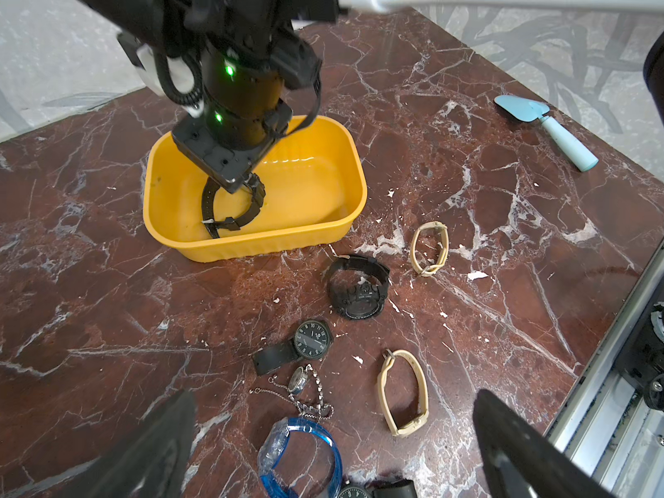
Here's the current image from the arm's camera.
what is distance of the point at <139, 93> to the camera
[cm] Roughly 45.9 centimeters.
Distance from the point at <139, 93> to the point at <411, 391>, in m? Roughly 0.575 meters.
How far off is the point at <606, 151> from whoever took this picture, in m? Roughly 0.489 meters.
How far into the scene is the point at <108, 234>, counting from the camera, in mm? Roughly 352 millimeters.
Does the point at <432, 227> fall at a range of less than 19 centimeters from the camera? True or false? False.
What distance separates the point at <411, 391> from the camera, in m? Roughly 0.303 meters.
